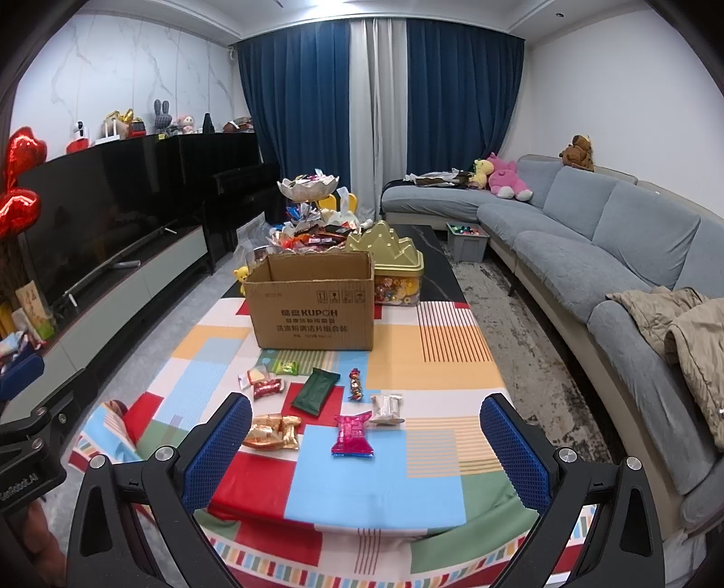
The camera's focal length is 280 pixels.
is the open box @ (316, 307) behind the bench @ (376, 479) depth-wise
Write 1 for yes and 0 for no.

1

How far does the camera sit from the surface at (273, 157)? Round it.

258cm.

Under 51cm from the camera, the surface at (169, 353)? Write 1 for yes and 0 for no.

0

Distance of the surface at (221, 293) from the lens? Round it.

164cm.

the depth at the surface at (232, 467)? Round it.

32cm.

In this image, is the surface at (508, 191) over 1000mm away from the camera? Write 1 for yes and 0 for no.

1

